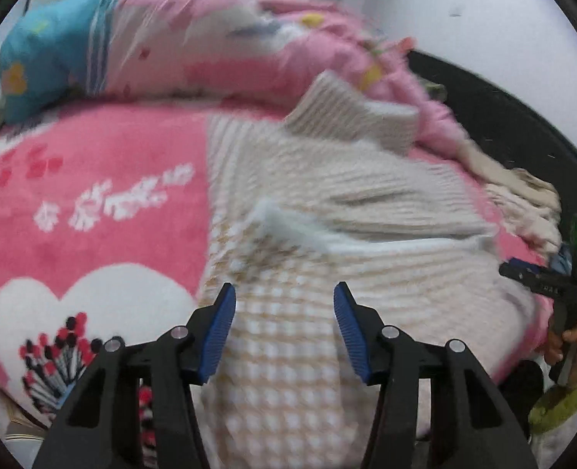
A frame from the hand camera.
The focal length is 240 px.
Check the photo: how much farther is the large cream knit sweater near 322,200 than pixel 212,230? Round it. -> 3 cm
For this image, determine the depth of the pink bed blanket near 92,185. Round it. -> 19 cm
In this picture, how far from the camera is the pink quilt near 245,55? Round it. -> 34 cm
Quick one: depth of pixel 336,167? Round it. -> 25 cm
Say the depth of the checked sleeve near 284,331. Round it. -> 14 cm
